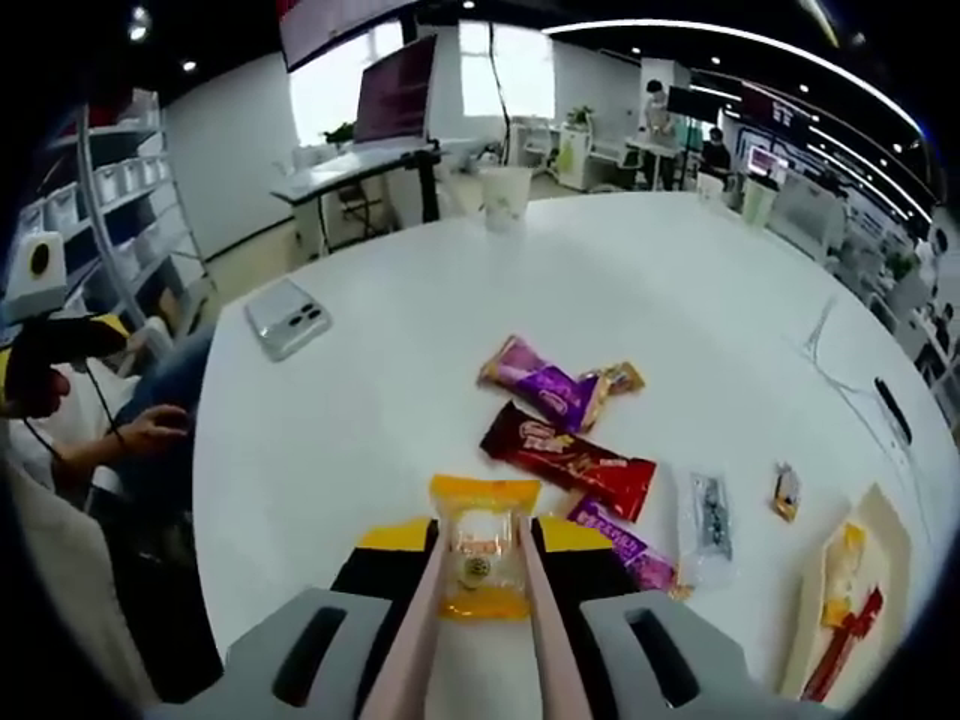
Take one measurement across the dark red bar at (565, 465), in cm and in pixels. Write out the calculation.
True size ≈ 2.8 cm
Endpoints: (557, 485), (577, 437)
Size in the image = √((577 − 557)² + (485 − 437)²) = 52 px
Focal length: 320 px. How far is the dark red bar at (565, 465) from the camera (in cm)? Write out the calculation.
Depth = focal length × true size / size in the image = 320 × 2.8 / 52 = 17.2 cm
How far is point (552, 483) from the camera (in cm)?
16.0
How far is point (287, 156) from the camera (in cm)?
260.9
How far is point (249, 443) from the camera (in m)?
0.18
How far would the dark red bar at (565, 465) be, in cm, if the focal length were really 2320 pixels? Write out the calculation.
Depth = focal length × true size / size in the image = 2320 × 2.8 / 52 = 124.9 cm
